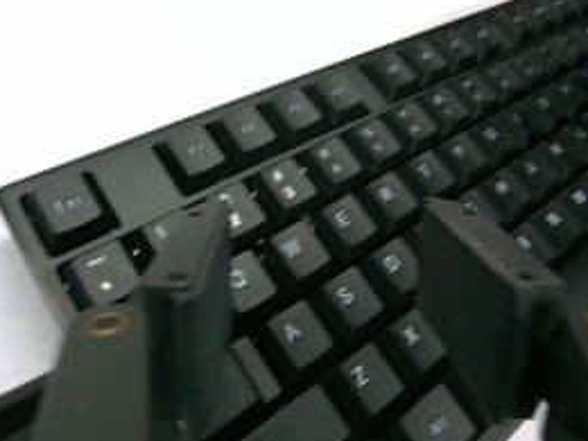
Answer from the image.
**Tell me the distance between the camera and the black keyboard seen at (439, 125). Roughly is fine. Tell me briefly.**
About 18 cm from the camera.

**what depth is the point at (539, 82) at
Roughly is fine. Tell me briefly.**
It's 21 cm away.

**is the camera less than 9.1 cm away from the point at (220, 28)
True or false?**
false

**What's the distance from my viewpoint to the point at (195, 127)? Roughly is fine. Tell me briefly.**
Close to 15 cm.

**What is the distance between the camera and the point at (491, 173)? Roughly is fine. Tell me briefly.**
About 18 cm.

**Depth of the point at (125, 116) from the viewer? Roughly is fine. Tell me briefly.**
17 cm from the camera.

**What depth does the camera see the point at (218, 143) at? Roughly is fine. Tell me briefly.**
Around 15 cm.

